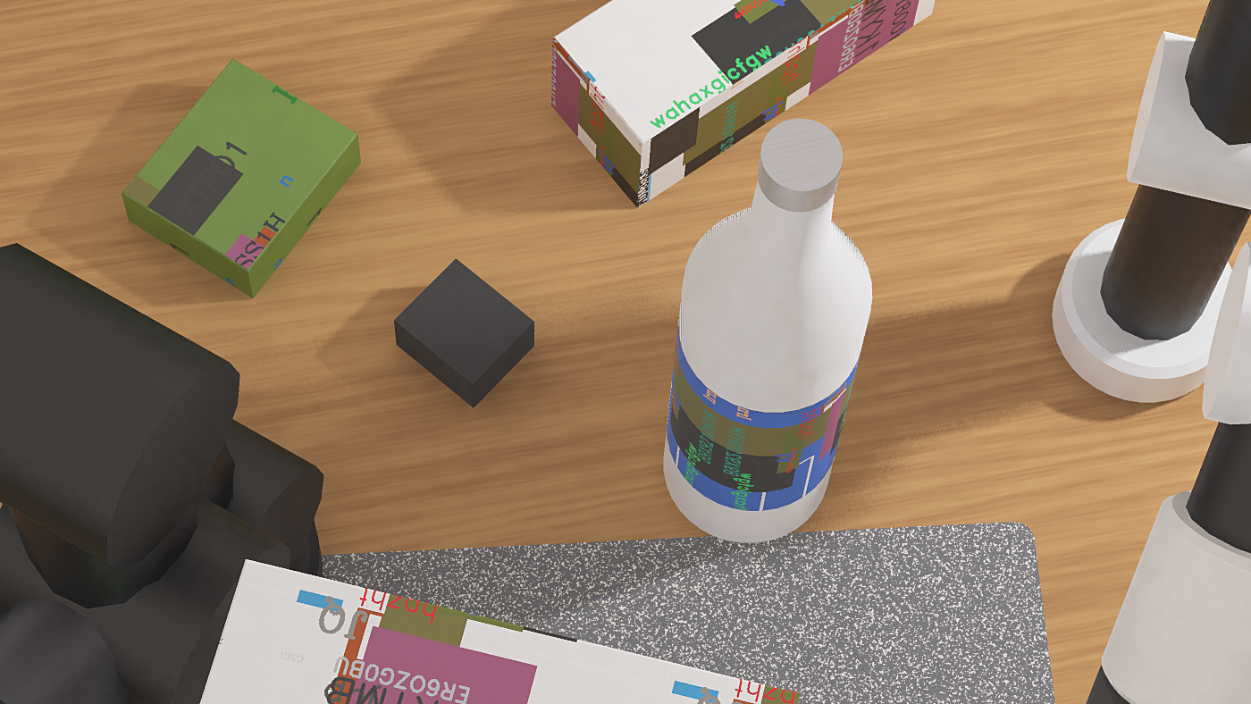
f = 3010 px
Q: Is the gap between the camera and the box located at x=242, y=178 smaller than 3 m? Answer yes or no.
A: yes
Q: Is the gap between the camera and the bottle located at x=767, y=347 smaller than 0.7 m? Answer yes or no.
A: no
Q: Is the gap between the camera and the block located at x=465, y=332 smaller than 2 m? Answer yes or no.
A: yes
Q: Is the gap between the camera and the surface at x=400, y=213 smaller than 2.9 m? Answer yes or no.
A: yes
Q: Is the gap between the camera and the surface at x=97, y=457 smaller than 0.69 m? Answer yes or no.
A: no
Q: Is the gap between the camera and the surface at x=1118, y=322 smaller than 0.6 m? Answer yes or no.
A: no
Q: Between the surface at x=88, y=595 and the surface at x=333, y=137, what's closest to the camera?
A: the surface at x=88, y=595
